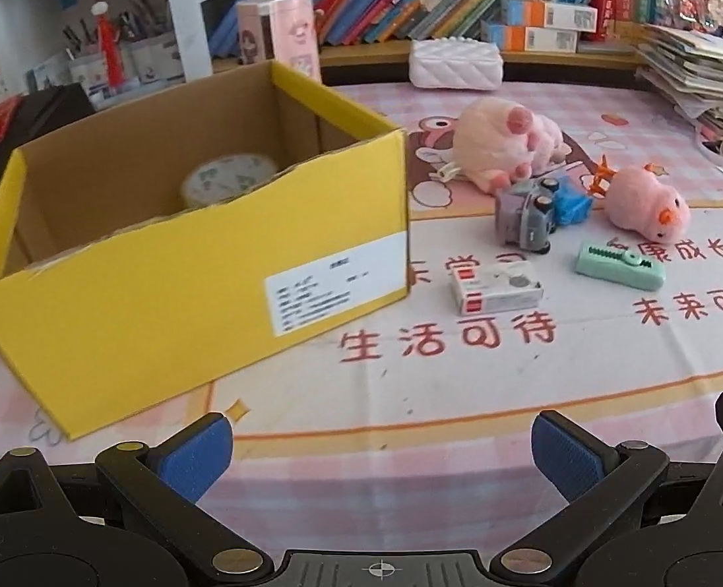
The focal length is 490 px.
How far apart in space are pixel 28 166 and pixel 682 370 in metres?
0.497

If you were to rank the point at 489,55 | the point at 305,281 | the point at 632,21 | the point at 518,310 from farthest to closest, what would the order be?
the point at 632,21 → the point at 489,55 → the point at 518,310 → the point at 305,281

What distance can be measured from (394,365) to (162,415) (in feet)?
0.453

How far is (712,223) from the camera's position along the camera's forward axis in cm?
36.5

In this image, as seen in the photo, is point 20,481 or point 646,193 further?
point 646,193

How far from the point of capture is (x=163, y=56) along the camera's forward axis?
2.515 feet

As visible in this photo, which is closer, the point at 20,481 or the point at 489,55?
the point at 20,481

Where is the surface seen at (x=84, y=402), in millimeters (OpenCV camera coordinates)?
(-155, 60, 239)

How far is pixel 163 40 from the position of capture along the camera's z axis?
2.455ft

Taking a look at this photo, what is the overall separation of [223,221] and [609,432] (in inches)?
8.76

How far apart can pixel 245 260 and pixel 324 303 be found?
62 millimetres

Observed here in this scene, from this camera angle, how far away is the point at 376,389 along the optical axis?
0.268 meters

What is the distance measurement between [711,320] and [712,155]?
0.303 m

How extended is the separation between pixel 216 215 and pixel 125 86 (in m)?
0.713

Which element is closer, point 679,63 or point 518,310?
point 518,310

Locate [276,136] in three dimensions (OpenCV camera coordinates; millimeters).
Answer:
(-78, -141, 424)

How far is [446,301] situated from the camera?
315mm

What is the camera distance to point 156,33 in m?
0.756

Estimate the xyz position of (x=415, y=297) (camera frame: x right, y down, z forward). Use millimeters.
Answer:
(35, 3, 321)

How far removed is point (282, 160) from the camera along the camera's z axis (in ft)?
1.442

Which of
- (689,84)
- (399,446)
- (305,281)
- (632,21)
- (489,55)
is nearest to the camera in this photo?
(399,446)

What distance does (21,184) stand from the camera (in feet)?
0.990

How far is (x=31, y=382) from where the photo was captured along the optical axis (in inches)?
8.43
